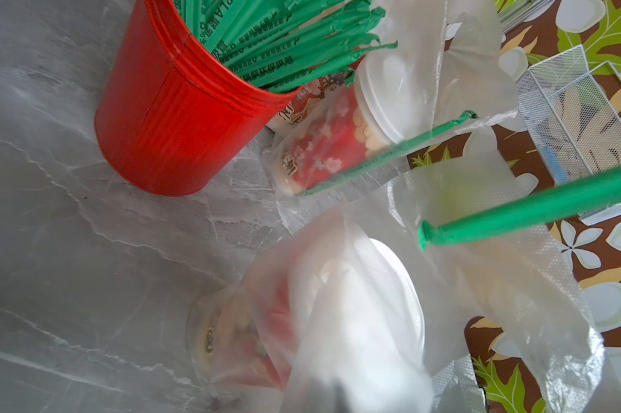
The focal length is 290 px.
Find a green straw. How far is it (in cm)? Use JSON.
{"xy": [410, 145], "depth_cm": 28.0}
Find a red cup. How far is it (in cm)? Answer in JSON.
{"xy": [179, 113], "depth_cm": 18.7}
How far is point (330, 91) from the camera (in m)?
0.333
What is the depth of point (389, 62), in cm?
25.5
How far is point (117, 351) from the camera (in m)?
0.211
